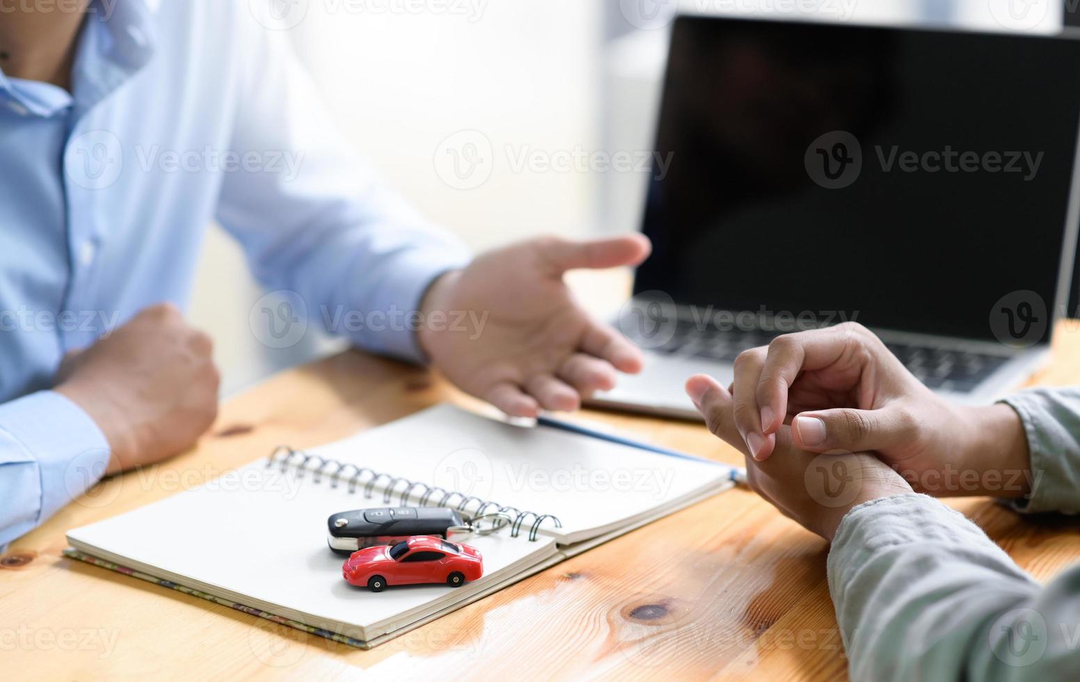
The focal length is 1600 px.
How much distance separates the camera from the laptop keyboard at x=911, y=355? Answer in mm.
It's 1134 mm away.
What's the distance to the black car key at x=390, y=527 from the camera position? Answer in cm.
Roughly 86.6 cm.
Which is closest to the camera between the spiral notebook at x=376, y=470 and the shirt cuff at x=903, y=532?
The closer one is the shirt cuff.
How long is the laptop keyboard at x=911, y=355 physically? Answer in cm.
Roughly 24.5 cm at its longest.
